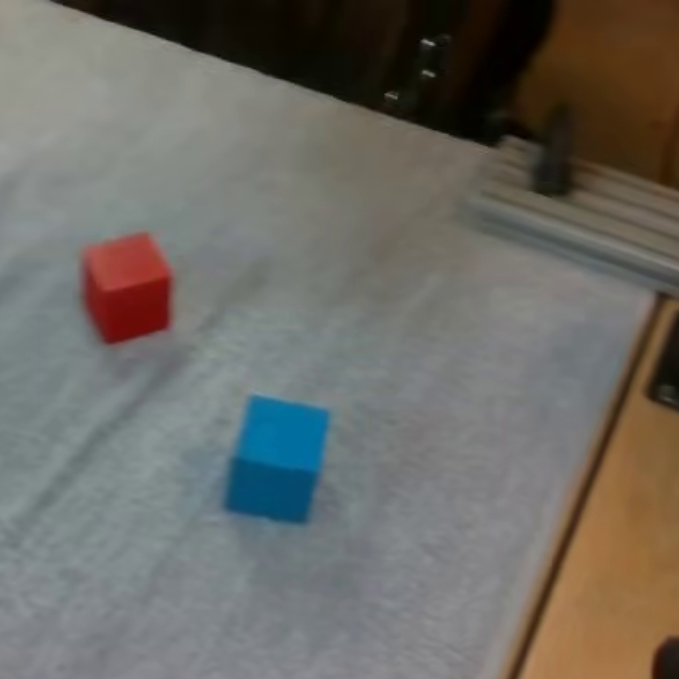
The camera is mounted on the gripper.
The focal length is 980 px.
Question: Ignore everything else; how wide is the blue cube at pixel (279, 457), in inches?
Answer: My estimate is 1.6 in.

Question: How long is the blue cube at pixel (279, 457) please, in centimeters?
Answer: 5.7 cm end to end.

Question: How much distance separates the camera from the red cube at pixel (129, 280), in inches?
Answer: Somewhere near 21.4 in.

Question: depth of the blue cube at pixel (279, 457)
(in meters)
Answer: 0.459 m or so.

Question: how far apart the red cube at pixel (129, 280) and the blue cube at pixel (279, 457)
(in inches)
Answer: Roughly 5.8 in in a straight line.

